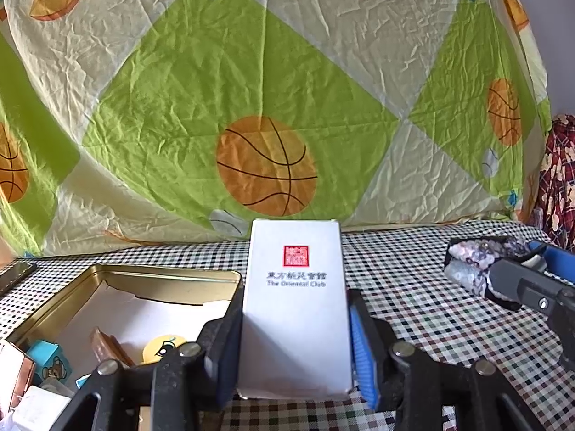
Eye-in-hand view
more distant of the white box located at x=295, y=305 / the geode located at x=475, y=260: the geode
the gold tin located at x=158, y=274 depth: 11.0 in
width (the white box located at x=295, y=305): 1.5 in
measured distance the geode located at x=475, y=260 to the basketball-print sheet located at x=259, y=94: 14.1 in
